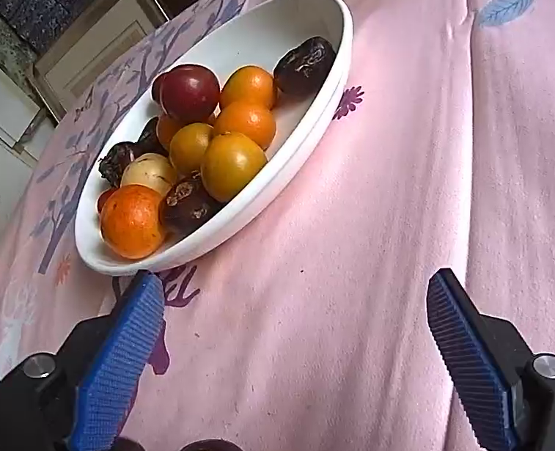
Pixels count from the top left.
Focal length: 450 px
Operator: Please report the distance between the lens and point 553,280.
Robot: Estimated at 0.130 meters.
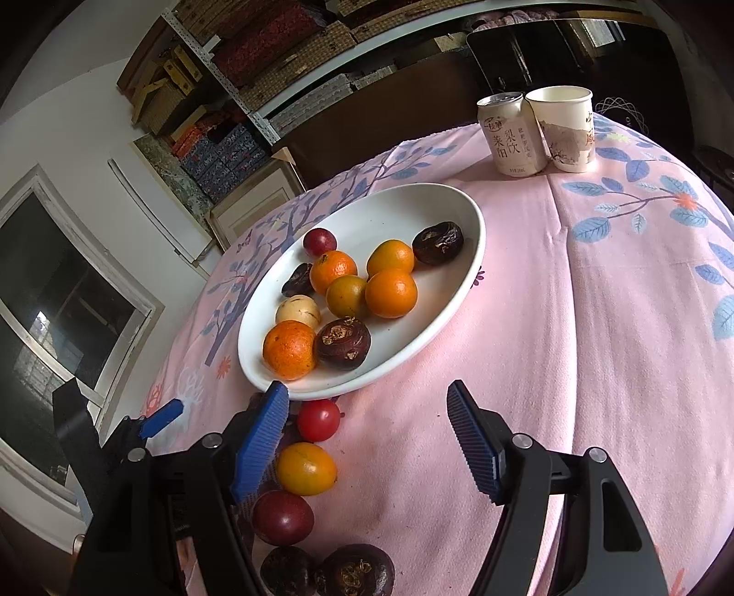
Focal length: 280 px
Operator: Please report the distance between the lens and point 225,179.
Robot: Estimated at 1.268 meters.
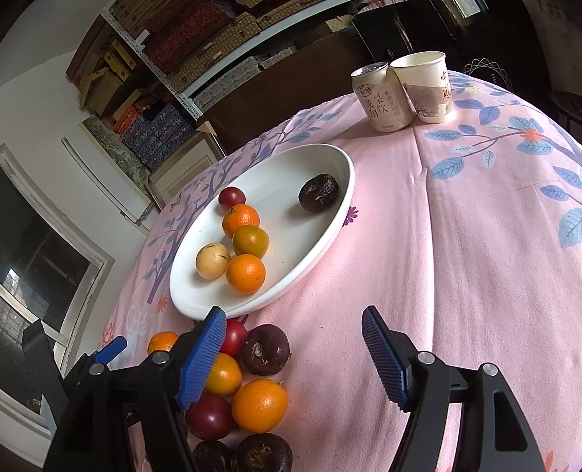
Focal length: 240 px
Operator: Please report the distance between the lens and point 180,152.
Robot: Estimated at 1.196 meters.
